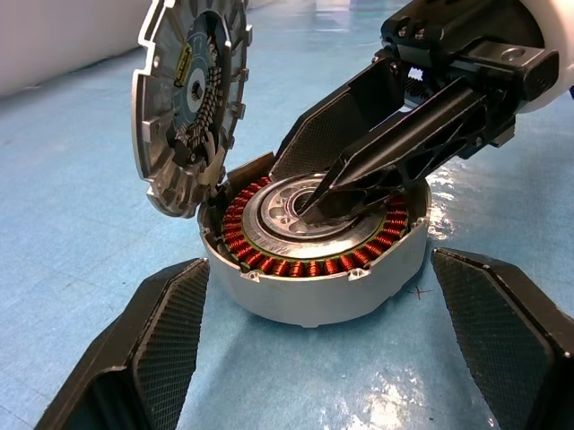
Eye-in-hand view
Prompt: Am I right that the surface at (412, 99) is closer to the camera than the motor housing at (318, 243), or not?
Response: No

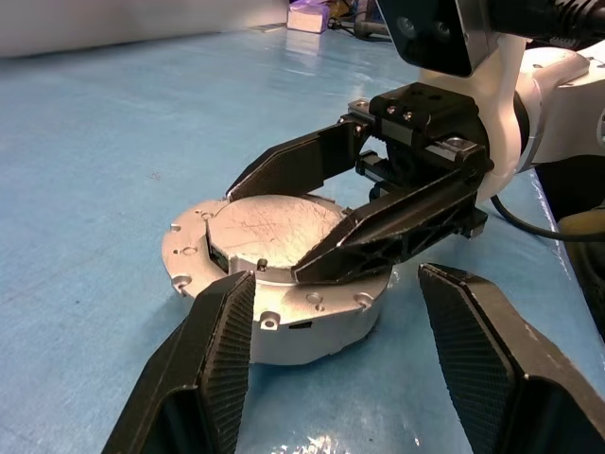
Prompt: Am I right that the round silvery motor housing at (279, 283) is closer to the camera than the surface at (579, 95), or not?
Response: Yes

